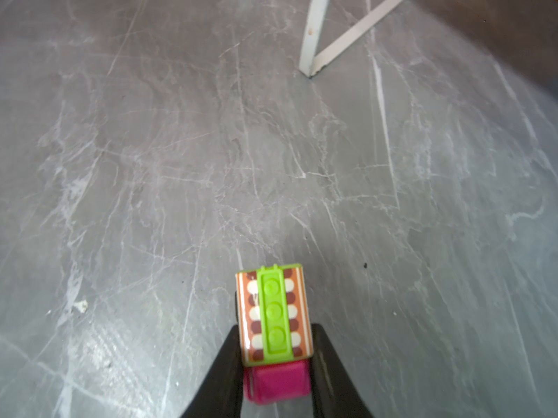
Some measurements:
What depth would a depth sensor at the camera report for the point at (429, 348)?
142 millimeters
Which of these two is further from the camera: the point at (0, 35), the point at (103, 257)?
The point at (0, 35)
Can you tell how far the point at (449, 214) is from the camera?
169 millimeters
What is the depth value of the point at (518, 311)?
153 millimeters
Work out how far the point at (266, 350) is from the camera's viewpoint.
79 millimeters
